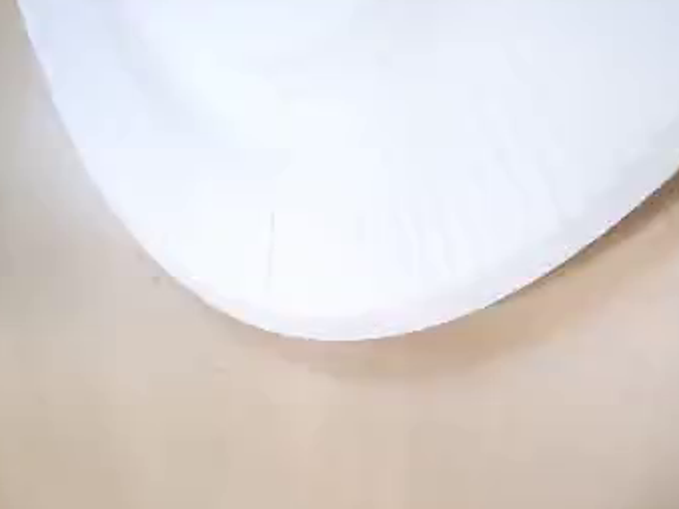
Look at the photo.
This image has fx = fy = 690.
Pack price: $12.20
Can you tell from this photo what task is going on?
No, it isn't clear
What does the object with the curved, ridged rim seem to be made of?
Paper or thin card
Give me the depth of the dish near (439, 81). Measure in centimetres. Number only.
11
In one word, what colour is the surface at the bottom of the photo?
Beige
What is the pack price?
$12.20
